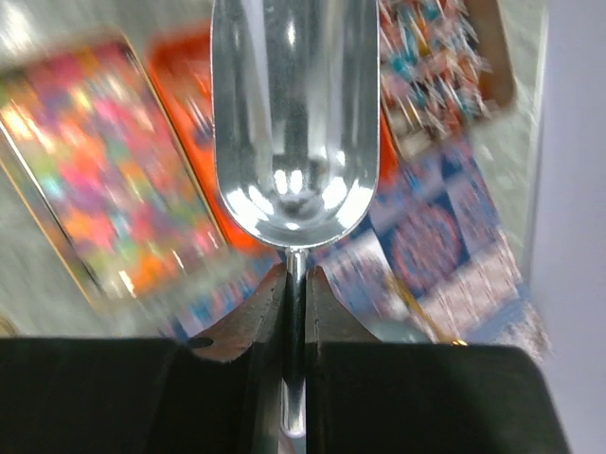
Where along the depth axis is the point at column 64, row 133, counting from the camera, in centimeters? 29.8 cm.
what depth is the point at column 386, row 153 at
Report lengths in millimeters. 384 mm.
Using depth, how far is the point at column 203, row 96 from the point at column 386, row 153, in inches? 7.4 in.
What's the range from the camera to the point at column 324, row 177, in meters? 0.131 m.
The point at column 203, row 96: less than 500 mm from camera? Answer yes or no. Yes.
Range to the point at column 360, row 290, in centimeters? 44.4 cm.
